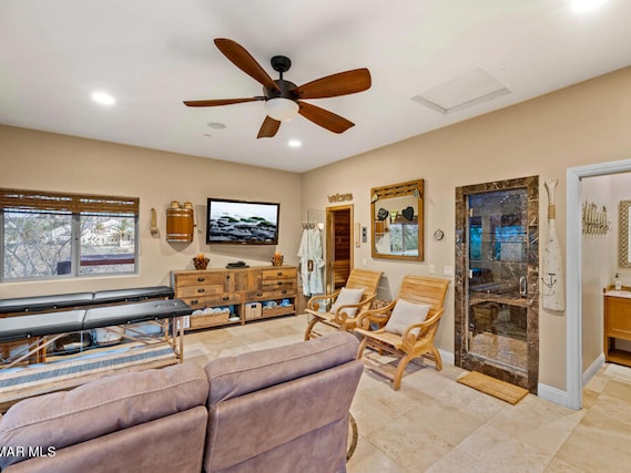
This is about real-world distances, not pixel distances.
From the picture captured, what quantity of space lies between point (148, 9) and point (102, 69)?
1.01 m

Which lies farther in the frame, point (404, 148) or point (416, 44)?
point (404, 148)

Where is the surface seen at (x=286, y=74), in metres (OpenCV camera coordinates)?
(-0.25, -1.42, 2.68)

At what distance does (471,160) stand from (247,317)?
4242 millimetres

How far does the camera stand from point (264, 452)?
1473 mm

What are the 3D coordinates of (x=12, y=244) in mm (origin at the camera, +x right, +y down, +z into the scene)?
(-3959, 101, 4169)

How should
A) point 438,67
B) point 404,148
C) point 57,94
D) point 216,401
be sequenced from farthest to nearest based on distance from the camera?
point 404,148, point 57,94, point 438,67, point 216,401

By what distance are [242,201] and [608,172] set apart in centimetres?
504

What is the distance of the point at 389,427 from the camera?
246cm

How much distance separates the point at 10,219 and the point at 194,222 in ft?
7.39

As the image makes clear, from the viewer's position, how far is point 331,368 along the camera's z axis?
5.39 ft

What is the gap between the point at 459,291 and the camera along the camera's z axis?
11.6 feet

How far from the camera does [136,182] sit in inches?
191

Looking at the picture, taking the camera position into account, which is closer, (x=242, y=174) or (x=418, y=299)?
(x=418, y=299)

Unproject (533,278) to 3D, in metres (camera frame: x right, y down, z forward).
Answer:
(2.16, 0.42, 2.93)

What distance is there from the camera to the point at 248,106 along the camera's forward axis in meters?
3.30

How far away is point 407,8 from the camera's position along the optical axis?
1.87 m

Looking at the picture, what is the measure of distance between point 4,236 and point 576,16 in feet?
20.5

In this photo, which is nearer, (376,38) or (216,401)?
(216,401)

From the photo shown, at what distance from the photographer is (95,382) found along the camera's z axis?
48.8 inches

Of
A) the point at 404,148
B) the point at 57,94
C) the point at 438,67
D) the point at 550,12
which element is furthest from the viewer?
the point at 404,148

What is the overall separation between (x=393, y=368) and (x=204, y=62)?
3.60m

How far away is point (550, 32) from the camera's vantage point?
2.01m
